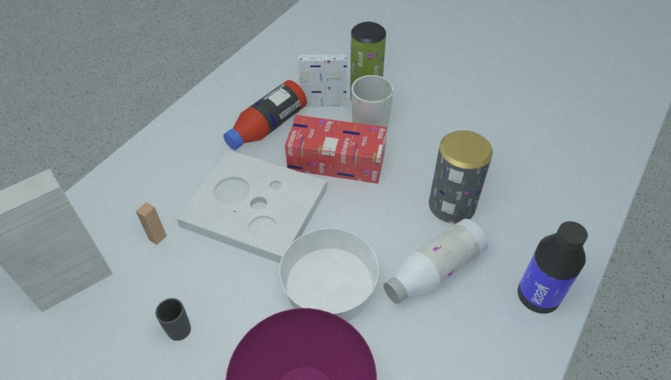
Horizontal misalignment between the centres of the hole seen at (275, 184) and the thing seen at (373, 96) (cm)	19.2
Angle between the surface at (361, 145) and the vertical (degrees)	90
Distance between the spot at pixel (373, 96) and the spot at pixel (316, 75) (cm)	9.4
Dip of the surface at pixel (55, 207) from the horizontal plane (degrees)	90
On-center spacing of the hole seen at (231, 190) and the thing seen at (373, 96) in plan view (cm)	24.6
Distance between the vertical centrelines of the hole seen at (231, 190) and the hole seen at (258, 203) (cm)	4.6
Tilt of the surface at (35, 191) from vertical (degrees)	89
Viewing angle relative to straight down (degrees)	40
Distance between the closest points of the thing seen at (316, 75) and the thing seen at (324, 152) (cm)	7.5
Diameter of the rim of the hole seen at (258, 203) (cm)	2.3
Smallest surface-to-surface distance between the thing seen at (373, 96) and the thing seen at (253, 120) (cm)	7.9
